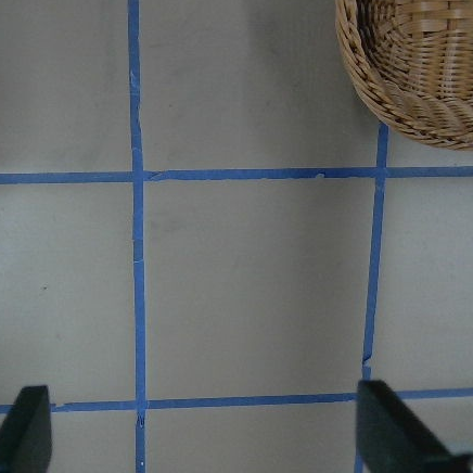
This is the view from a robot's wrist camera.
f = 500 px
The basket located at (422,16) is positioned to the gripper's right.
Only counting the approach direction, the basket located at (422,16) is forward of the fingertip plane by 316 mm.
